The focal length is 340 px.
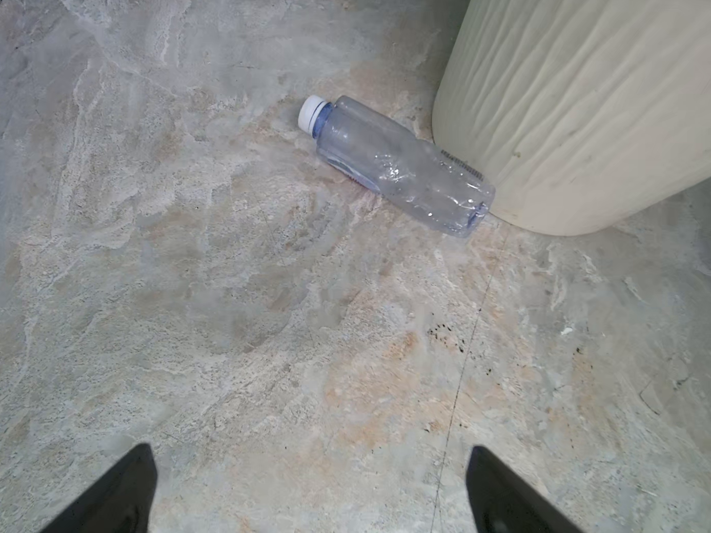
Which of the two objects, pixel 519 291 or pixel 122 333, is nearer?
pixel 122 333

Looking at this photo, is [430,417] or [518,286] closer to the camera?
[430,417]

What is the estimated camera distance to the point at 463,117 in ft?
1.012

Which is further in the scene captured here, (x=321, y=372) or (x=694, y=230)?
(x=694, y=230)

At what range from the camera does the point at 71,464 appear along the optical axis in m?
0.224

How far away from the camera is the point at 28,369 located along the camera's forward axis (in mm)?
238

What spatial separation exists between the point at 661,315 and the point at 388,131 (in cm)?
28.2

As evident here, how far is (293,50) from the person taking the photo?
15.26 inches

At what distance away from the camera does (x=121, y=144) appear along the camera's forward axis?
1.029ft

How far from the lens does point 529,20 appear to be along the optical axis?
22.2 centimetres

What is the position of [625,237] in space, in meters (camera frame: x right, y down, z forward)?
(0.251, -0.026, 0.364)

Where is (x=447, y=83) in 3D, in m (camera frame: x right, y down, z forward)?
(0.083, -0.160, 0.336)

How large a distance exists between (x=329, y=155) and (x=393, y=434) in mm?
226

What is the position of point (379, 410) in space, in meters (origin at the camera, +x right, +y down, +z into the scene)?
(0.016, 0.104, 0.274)

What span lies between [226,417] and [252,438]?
0.025 metres

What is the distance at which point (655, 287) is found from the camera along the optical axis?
1.151ft

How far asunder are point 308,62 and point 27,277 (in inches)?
13.39

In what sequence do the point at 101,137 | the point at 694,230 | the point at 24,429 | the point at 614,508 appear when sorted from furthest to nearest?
the point at 694,230 → the point at 101,137 → the point at 614,508 → the point at 24,429

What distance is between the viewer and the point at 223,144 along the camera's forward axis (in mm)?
332

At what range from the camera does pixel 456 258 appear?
0.329 m

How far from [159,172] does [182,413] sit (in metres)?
0.207

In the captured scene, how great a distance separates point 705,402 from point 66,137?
609 mm

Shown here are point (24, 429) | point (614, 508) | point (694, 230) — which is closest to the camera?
point (24, 429)
